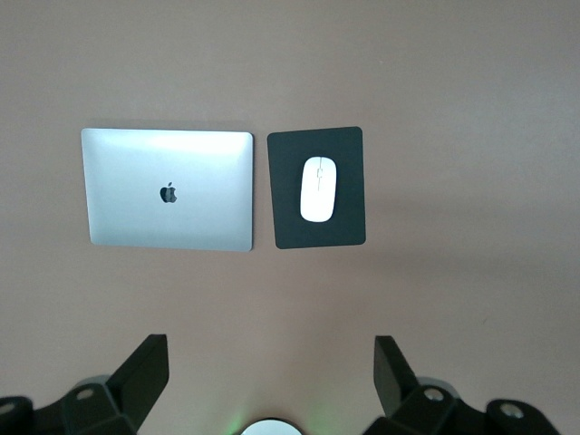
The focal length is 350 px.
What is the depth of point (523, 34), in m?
0.561
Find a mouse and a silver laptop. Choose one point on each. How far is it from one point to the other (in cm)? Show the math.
Mouse: pixel (319, 174), depth ≈ 60.1 cm
Silver laptop: pixel (166, 188), depth ≈ 62.7 cm
Gap in the image plane ≈ 27.3 cm
Depth gap = 62.7 - 60.1 = 2.6 cm
Total distance = √(gap in the image plane² + depth gap²) = √(27.3² + 2.6²) = 27.4 cm
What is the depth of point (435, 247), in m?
0.637
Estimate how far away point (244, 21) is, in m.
0.575
